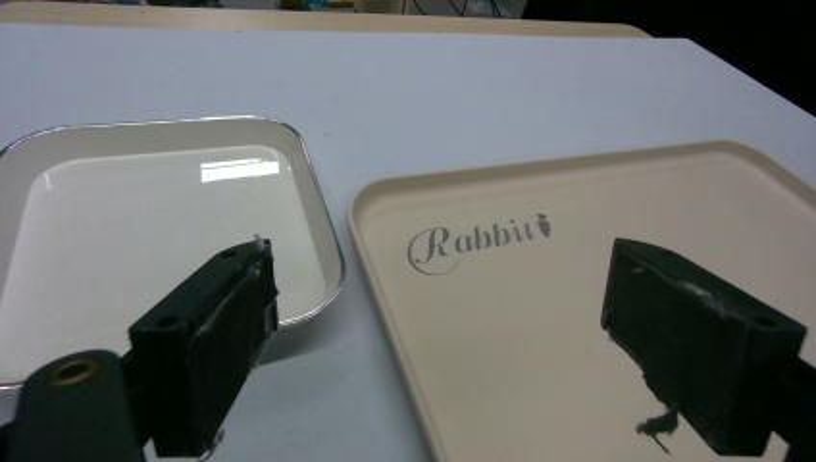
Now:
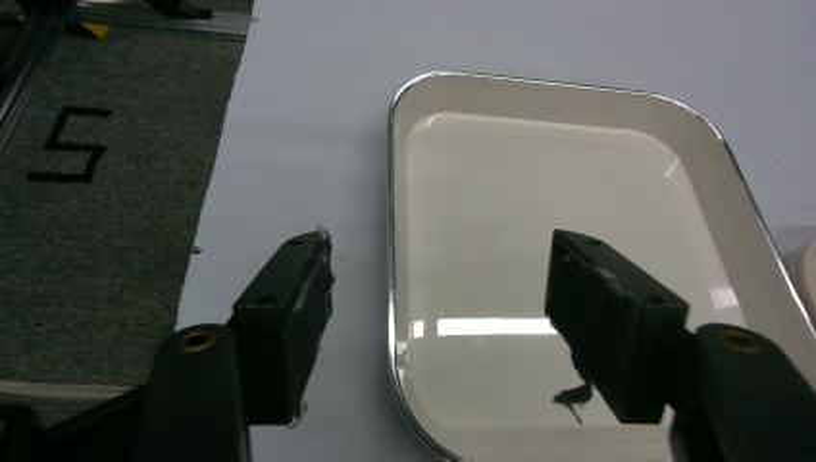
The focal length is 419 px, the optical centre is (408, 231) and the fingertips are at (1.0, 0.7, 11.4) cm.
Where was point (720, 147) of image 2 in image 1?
[300, 144]
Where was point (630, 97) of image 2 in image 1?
[237, 120]
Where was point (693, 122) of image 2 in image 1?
[284, 129]
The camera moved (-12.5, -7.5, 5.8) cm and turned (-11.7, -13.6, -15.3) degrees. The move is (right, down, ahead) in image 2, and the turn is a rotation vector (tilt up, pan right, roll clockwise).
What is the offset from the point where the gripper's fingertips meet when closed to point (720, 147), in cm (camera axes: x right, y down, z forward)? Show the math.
Match in image 1: (300, 144)
Lens distortion: small
Corrected for the turn = (300, 144) rotated by (11.7, 13.6, 15.3) degrees = (436, 40)
Parallax in x = 436 - 720 = -284 px
Pixels from centre = 436 - 408 = 28 px
Depth = (focal length * move right - pixels from centre * move ahead) / parallax = (419 * (-12.5) - 28 * 5.8) / (-284) = (-5237.5 - 162.4) / (-284) = -5399.9 / (-284) = 19.0 cm
Right of the camera: about 14.3 cm
Down from the camera: about -3.9 cm
From the fingertips = (right, down, depth) - fingertips = (14.3, -3.9, 19.0) - (1.0, 0.7, 11.4) = (13.3, -4.6, 7.6) cm
Between the fingers? no
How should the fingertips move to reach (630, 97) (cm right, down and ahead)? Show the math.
Match in image 1: (237, 120)
Lens distortion: small
Corrected for the turn = (237, 120) rotated by (11.7, 13.6, 15.3) degrees = (381, 2)
Parallax in x = 381 - 630 = -249 px
Pixels from centre = 381 - 408 = -27 px
Depth = (focal length * move right - pixels from centre * move ahead) / parallax = (419 * (-12.5) - (-27) * 5.8) / (-249) = (-5237.5 - (-156.6)) / (-249) = -5080.9 / (-249) = 20.4 cm
Right of the camera = (x - centre x) * depth / focal length = (630 - 408) * 20.4 / 419 = 10.8 cm
Down from the camera = (y - centre y) * depth / focal length = (97 - 231) * 20.4 / 419 = -6.5 cm
From the fingertips = (right, down, depth) - fingertips = (10.8, -6.5, 20.4) - (1.0, 0.7, 11.4) = (9.8, -7.2, 9.0) cm
Between the fingers? no
